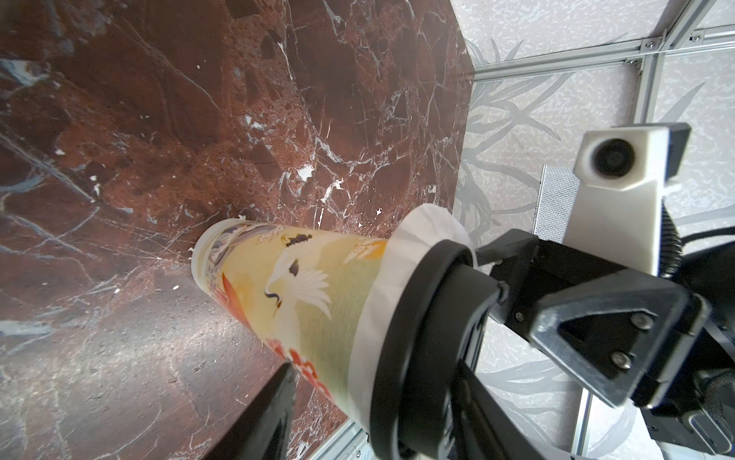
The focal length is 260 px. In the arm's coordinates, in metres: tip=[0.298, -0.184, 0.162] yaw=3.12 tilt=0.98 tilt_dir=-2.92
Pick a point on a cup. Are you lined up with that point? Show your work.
Cup: at (302, 286)
Spot straight below the gripper: (240, 304)
Error right in the image ~ -0.001 m
Error up in the image ~ 0.025 m
Image right, in the arm's axes = (cos(yaw), sin(yaw)) = (cos(3.12), sin(3.12)) = (-1.000, 0.022)
Image up, in the arm's axes = (-sin(yaw), cos(yaw)) = (-0.022, -1.000)
Move = error right * image right + error up * image up = -0.001 * (-1.000, 0.022) + 0.025 * (-0.022, -1.000) = (0.000, -0.025) m
New position = tip + move = (0.298, -0.184) + (0.000, -0.025) = (0.298, -0.209) m
Length of the move = sqrt(0.000**2 + (-0.025)**2) = 0.025 m
Lined up (within 0.02 m)? 0.025 >= 0.02, so no
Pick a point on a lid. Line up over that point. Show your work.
Lid: at (430, 318)
Spot straight below the gripper: (240, 304)
Error right in the image ~ 0.005 m
Error up in the image ~ 0.027 m (measured parallel to the ground, though from here the point appears below the landing spot)
Image right, in the arm's axes = (cos(yaw), sin(yaw)) = (cos(3.12), sin(3.12)) = (-1.000, 0.022)
Image up, in the arm's axes = (-sin(yaw), cos(yaw)) = (-0.022, -1.000)
Move = error right * image right + error up * image up = 0.005 * (-1.000, 0.022) + 0.027 * (-0.022, -1.000) = (-0.006, -0.027) m
New position = tip + move = (0.298, -0.184) + (-0.006, -0.027) = (0.292, -0.211) m
Length of the move = sqrt((-0.006)**2 + (-0.027)**2) = 0.028 m
Lined up before the move (within 0.02 m)? 0.028 >= 0.02, so no
